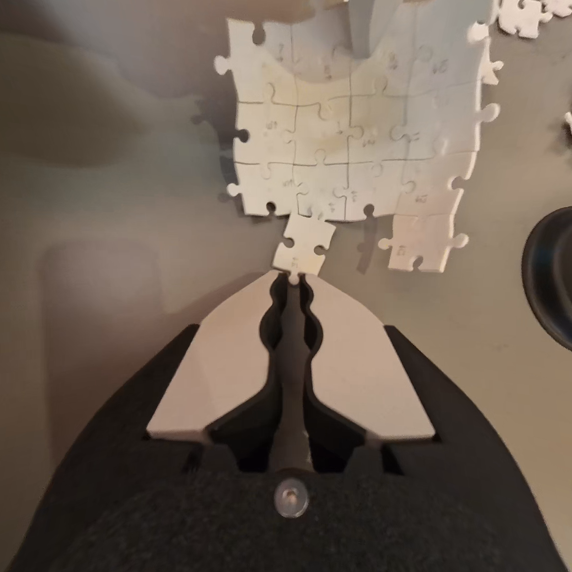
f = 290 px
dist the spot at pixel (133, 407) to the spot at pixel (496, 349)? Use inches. 6.9
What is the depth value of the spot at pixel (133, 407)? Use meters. 0.067
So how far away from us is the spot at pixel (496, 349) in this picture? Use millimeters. 153
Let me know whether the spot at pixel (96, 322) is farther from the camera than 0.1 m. Yep.
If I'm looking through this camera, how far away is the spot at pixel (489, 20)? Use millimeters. 95
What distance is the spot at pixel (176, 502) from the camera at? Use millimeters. 47
